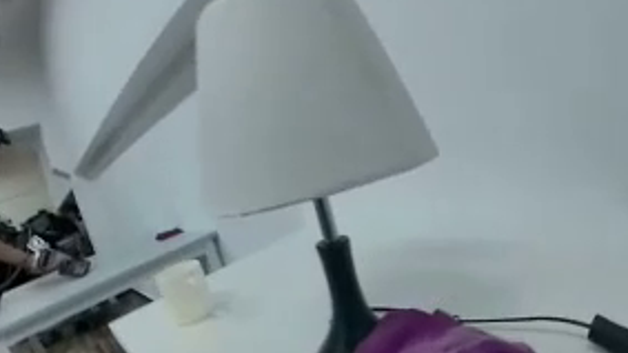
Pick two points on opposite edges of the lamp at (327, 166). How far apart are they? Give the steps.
Physical size ≈ 14.8 cm
Opposite edges: (237, 214), (421, 117)
Apparent size = √((421 − 237)² + (214 − 117)²) = 208 px
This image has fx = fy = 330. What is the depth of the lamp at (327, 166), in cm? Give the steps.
Depth = focal length × physical size ÷ apparent size = 330 × 14.8 ÷ 208 = 23.5 cm
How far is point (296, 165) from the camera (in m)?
0.21
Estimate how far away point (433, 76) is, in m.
0.56
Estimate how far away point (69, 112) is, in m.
2.25
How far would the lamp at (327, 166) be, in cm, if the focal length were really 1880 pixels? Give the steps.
Depth = focal length × physical size ÷ apparent size = 1880 × 14.8 ÷ 208 = 133.8 cm
